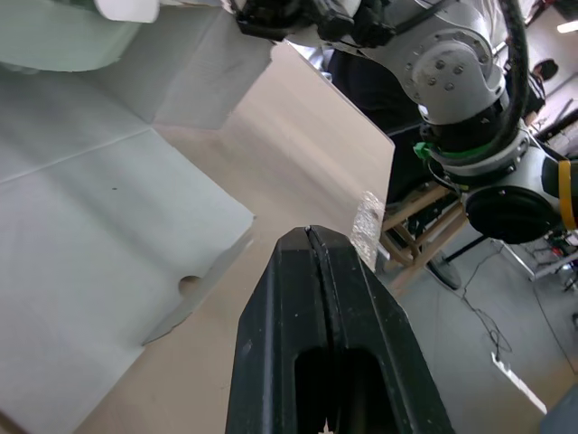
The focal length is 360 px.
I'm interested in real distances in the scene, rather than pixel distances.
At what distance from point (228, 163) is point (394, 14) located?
13.9 cm

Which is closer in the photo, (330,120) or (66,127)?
(66,127)

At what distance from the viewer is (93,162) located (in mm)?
167

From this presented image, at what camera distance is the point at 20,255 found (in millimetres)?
121

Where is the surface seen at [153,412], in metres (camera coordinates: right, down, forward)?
(-0.046, 0.066, 0.118)

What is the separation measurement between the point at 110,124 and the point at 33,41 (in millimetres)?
89

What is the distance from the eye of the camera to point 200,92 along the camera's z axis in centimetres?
21.3

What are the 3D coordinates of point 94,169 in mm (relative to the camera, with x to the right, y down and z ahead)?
(-91, -22, 165)

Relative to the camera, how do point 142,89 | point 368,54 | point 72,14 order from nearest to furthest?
point 72,14
point 142,89
point 368,54

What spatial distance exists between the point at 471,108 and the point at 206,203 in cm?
19.0

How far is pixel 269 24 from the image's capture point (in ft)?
0.60

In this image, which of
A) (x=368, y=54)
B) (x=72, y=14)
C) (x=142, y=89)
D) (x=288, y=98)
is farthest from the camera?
(x=288, y=98)

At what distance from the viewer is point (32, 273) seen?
120 millimetres

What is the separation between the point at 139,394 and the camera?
0.389 ft

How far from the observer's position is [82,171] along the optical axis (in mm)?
159

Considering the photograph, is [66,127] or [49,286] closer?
[49,286]

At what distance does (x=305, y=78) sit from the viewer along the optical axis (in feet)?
1.78

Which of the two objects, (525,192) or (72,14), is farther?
(525,192)

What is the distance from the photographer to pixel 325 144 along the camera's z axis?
0.42m

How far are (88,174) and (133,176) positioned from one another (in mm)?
21

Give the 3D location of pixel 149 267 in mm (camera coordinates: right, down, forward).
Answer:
(-59, 22, 151)

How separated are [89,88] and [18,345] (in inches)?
5.79

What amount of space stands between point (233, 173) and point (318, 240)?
0.562 ft
